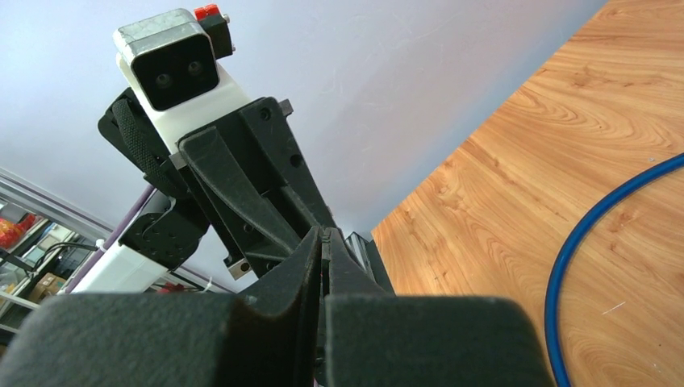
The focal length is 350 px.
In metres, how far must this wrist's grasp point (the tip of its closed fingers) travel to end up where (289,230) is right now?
0.035

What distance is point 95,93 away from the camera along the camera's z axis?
1.875 ft

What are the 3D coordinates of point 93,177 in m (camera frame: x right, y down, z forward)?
(-0.454, -0.025, 0.636)

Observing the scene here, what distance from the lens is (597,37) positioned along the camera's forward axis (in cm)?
54.5

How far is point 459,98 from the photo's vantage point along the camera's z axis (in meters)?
0.648

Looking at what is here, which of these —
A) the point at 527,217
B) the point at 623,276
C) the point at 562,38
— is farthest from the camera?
the point at 562,38

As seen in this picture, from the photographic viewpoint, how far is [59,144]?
0.600 metres

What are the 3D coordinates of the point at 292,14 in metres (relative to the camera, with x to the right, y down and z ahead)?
(-0.075, -0.284, 0.556)

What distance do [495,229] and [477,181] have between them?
10.7 cm

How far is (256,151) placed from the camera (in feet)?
0.646

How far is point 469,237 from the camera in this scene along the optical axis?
1.678 feet

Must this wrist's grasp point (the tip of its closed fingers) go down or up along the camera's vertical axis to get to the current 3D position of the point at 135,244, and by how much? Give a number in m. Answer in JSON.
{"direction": "down", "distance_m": 0.028}

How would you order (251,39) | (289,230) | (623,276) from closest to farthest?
1. (289,230)
2. (623,276)
3. (251,39)

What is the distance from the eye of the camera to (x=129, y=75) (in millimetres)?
178

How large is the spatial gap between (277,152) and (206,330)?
166 mm

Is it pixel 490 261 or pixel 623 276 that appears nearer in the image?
pixel 623 276

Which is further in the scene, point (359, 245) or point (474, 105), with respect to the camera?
point (359, 245)

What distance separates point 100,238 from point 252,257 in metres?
0.620

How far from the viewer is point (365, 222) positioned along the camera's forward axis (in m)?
0.764

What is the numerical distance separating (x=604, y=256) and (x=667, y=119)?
181 millimetres

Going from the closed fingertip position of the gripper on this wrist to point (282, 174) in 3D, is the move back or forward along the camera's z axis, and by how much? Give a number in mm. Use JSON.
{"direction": "forward", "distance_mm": 40}

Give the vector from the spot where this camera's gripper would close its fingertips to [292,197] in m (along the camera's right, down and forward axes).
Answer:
(-0.019, -0.016, 0.040)

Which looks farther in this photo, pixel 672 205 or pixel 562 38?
pixel 562 38

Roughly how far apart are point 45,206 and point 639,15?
3.370 feet

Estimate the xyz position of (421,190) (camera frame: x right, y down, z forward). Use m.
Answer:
(0.159, -0.002, 0.670)

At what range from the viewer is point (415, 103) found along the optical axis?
64.5cm

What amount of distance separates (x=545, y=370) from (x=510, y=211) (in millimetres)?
504
